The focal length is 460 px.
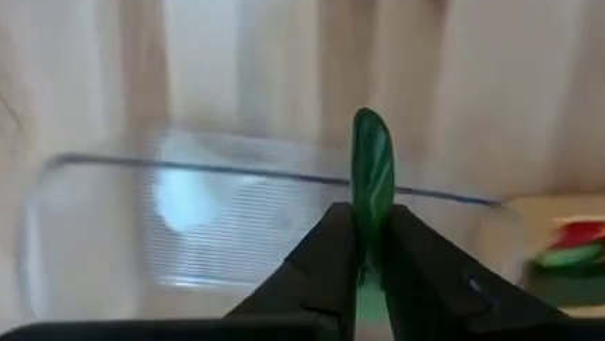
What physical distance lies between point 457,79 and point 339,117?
0.081 metres

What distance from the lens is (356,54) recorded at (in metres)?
0.284

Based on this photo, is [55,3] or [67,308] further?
[67,308]

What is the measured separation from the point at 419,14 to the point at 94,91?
0.213m

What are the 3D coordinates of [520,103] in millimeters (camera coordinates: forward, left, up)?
(294, -146, 45)

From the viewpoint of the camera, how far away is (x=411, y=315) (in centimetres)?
7.8

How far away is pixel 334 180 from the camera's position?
1.040ft

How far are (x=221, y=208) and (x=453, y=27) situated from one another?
0.648 feet

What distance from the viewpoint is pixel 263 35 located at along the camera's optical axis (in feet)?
0.924

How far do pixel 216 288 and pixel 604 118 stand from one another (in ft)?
0.996

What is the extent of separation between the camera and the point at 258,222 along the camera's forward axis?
0.330 metres

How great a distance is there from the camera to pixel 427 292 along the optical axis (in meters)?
0.068

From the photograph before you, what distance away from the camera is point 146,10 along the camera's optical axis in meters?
0.277

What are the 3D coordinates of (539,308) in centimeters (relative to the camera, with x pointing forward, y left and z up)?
(6.0, -3.2, -1.9)

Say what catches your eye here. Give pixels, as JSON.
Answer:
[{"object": "green chilli", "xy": [373, 173]}]

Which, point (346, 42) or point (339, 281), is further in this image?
point (346, 42)

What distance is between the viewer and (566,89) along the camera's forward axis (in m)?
0.289
